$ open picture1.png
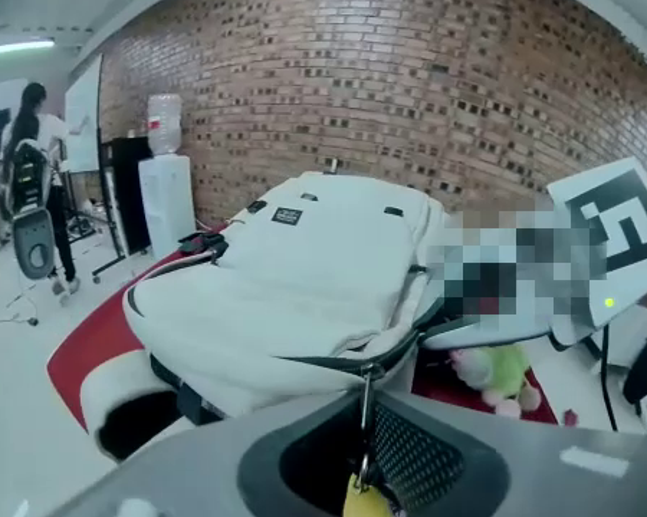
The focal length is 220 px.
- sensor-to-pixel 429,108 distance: 1017 mm
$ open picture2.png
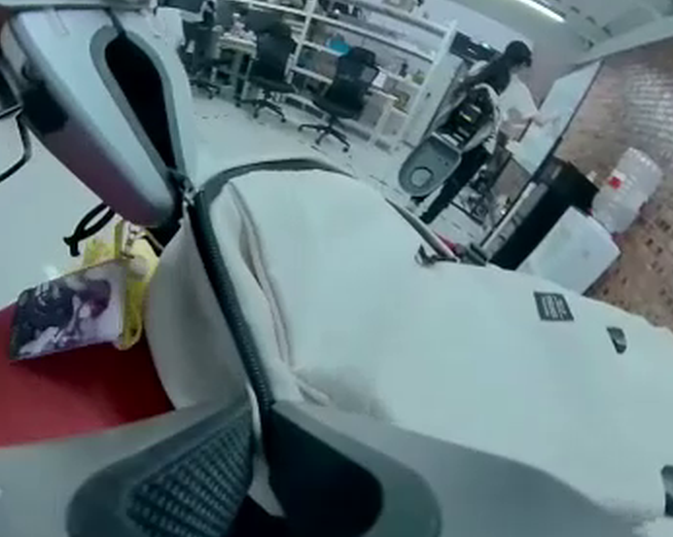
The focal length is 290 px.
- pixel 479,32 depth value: 3592 mm
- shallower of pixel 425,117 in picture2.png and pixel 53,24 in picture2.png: pixel 53,24 in picture2.png
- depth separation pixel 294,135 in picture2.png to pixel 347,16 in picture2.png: 574 mm
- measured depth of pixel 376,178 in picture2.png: 2994 mm
